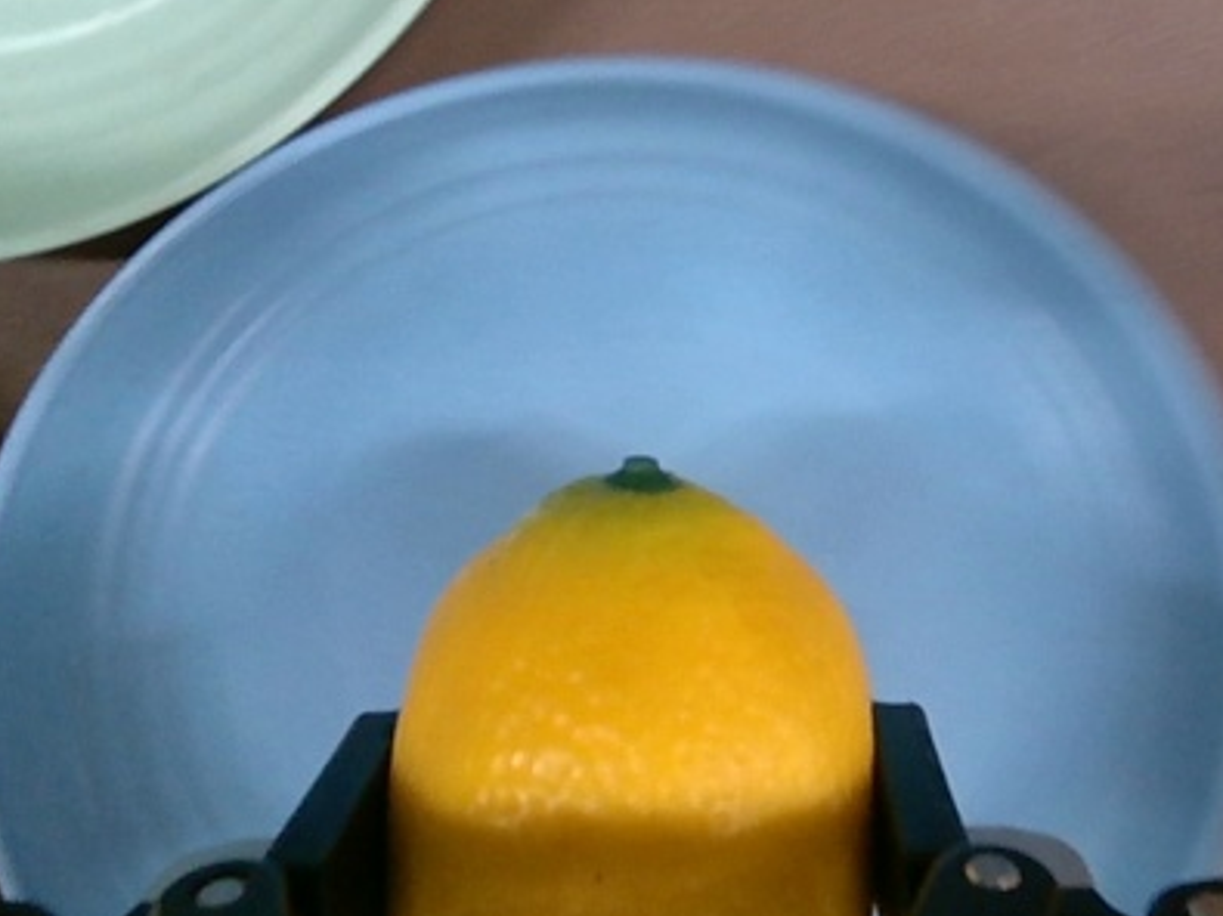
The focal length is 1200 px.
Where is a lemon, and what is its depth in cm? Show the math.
Position in the image: (636, 744)
Edges: (394, 759), (871, 759)
Apparent size = 871 − 394 = 477 px
Physical size ≈ 5.4 cm
Depth = focal length × physical size ÷ apparent size = 1200 × 5.4 ÷ 477 = 13.6 cm
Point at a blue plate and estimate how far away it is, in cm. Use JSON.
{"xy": [512, 280], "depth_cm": 19.0}
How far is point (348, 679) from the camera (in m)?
0.204
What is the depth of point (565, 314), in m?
0.193
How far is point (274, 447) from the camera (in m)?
0.193
